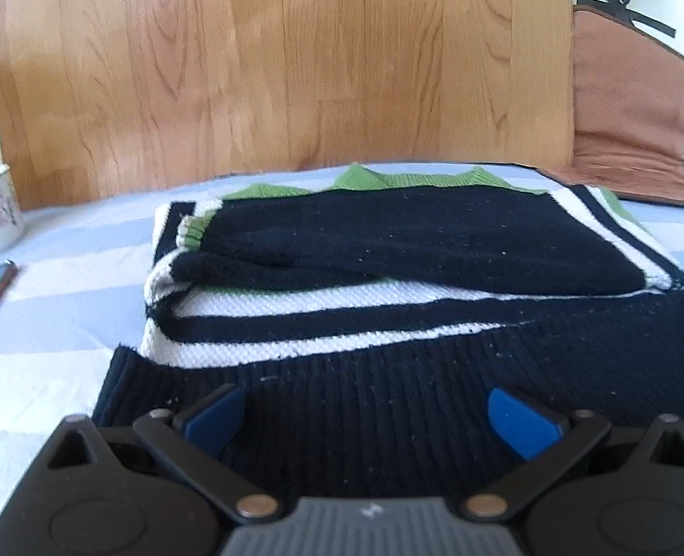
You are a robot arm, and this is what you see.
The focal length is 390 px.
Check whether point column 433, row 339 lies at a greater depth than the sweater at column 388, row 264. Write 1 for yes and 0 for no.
0
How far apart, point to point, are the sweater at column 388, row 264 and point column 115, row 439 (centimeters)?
I'd say 14.0 cm.
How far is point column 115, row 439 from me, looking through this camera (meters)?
I'd say 0.076 m.
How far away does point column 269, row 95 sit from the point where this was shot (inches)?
15.5 in.
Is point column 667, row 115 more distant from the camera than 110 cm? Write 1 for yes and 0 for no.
0
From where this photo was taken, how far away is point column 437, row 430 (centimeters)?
It's roughly 12.1 cm from the lens.
